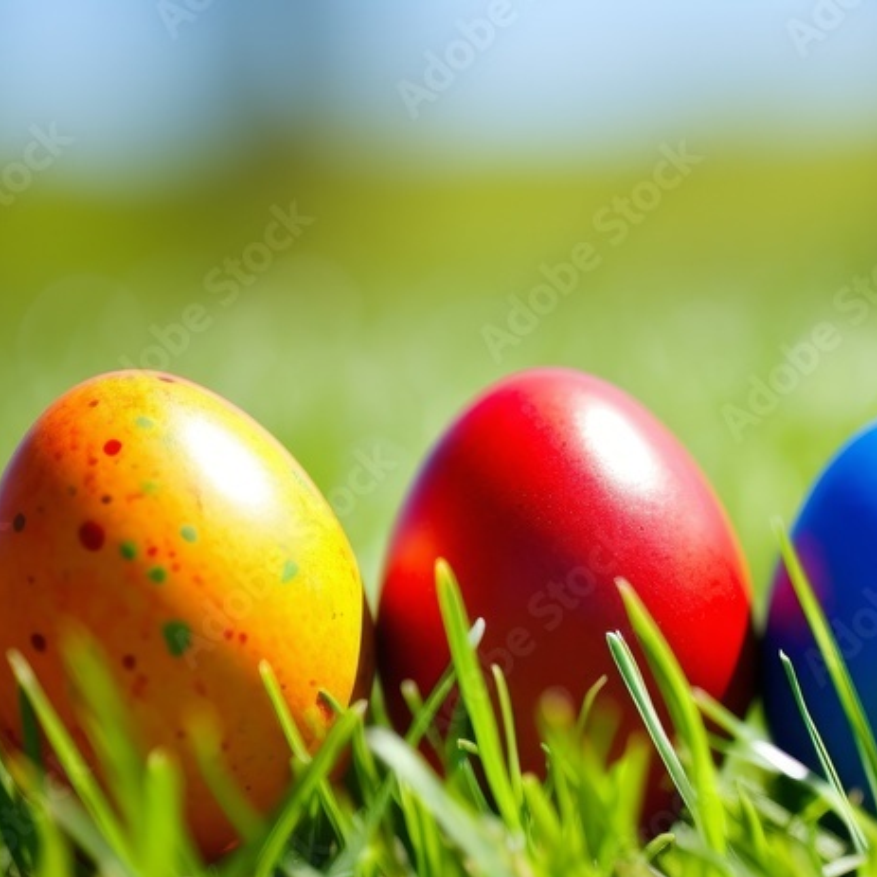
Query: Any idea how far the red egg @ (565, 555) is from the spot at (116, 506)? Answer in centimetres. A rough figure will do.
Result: 5 cm
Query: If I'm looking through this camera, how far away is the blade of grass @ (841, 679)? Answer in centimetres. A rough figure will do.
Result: 23 cm
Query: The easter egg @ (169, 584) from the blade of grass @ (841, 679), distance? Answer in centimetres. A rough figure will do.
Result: 7 cm
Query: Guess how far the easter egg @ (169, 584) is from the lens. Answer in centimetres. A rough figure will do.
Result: 23 cm
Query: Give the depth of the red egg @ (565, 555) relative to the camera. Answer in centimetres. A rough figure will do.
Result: 25 cm
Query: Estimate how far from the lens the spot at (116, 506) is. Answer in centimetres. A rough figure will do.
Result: 24 cm
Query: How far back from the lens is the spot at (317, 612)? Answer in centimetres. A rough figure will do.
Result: 24 cm
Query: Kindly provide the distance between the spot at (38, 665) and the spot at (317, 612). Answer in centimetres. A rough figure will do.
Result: 3 cm
